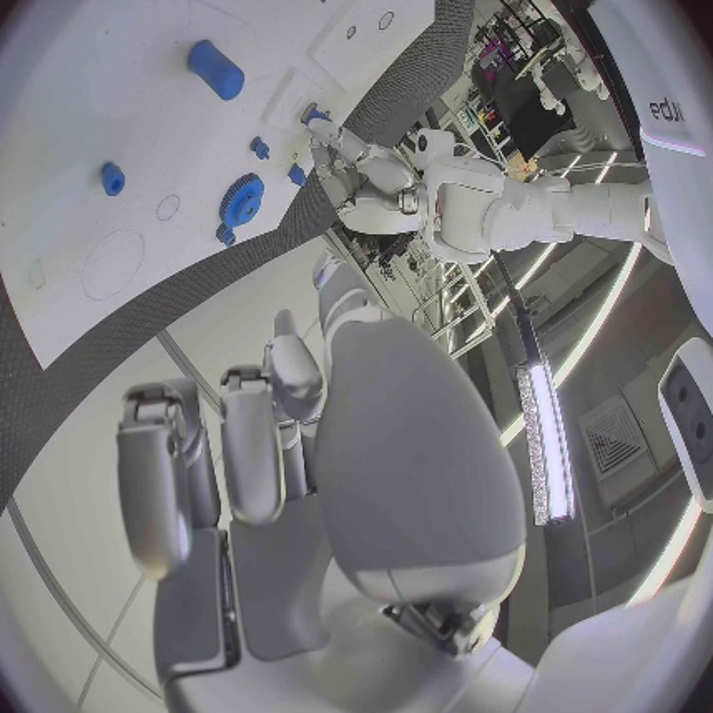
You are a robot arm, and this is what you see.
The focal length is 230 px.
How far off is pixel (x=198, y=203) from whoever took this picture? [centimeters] Looks like 17.6 centimeters.
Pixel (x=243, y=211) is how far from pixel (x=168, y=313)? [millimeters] Just about 178 millimeters.
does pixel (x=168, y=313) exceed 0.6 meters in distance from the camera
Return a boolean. False
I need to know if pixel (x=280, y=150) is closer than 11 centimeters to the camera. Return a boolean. False
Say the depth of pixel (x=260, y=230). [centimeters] I'd say 35.4 centimeters.
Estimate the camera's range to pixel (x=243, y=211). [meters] Maybe 0.228 meters.
